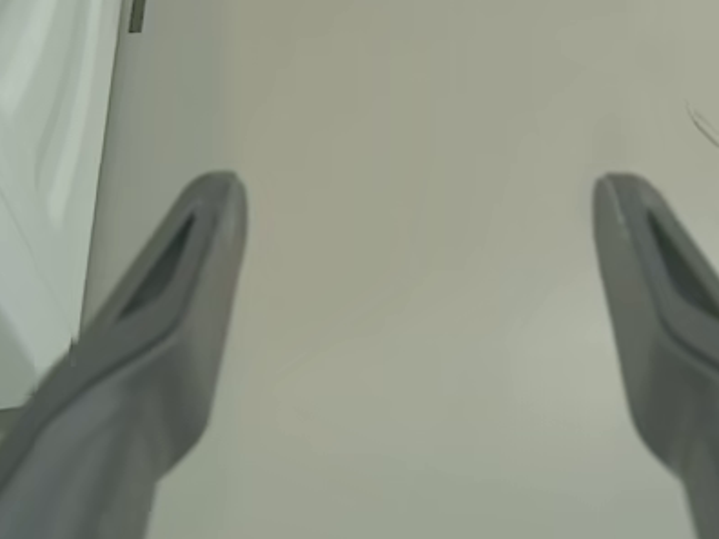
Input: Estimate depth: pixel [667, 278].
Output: Around 95 mm.
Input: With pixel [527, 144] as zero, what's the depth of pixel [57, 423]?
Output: Around -582 mm.
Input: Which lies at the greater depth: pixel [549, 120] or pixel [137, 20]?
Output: Pixel [137, 20].
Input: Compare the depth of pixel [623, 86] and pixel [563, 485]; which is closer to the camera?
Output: Pixel [563, 485].
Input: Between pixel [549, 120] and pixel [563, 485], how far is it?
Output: Around 296 mm.
